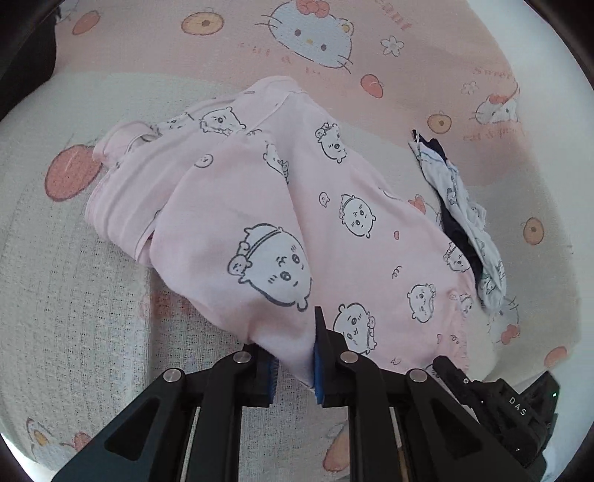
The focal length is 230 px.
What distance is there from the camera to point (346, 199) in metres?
0.180

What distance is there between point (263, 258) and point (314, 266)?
6.2cm

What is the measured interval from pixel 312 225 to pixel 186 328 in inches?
4.17

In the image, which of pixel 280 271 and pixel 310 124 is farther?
pixel 310 124

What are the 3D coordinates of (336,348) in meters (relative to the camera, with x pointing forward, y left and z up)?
(0.084, -0.016, -0.039)

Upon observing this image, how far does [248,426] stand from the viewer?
10.8cm

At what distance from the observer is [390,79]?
0.352 metres

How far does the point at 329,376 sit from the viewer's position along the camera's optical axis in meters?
0.069

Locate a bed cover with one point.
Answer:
[74, 315]

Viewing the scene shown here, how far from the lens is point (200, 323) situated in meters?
0.123

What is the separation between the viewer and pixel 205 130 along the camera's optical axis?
126 millimetres

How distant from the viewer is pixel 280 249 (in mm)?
96

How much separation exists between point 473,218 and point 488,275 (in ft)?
0.378

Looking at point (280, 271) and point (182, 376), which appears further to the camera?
point (280, 271)

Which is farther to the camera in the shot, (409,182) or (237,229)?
(409,182)

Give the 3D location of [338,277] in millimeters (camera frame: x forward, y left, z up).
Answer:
(156, -29, -19)

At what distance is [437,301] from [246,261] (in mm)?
201

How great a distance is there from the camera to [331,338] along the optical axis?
0.297 feet
